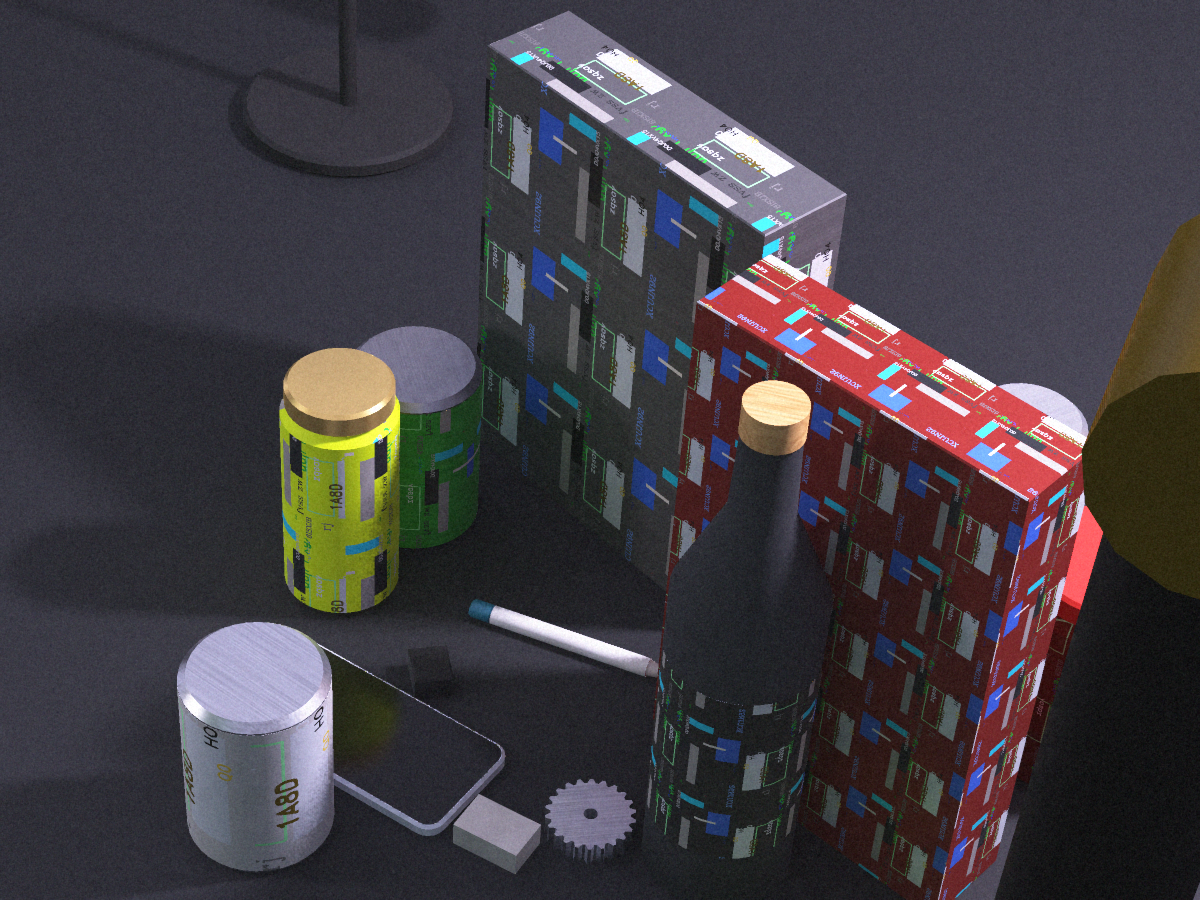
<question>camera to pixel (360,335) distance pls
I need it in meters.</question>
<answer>~1.60 metres</answer>
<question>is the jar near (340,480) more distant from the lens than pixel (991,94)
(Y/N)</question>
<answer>N</answer>
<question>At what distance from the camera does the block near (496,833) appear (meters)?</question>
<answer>~1.29 metres</answer>
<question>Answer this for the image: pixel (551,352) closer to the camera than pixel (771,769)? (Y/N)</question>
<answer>N</answer>
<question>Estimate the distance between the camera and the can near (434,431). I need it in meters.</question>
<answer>~1.40 metres</answer>
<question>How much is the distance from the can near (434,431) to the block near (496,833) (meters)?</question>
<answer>~0.23 metres</answer>
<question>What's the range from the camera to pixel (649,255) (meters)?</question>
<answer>~1.33 metres</answer>
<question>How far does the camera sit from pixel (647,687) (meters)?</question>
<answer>~1.39 metres</answer>
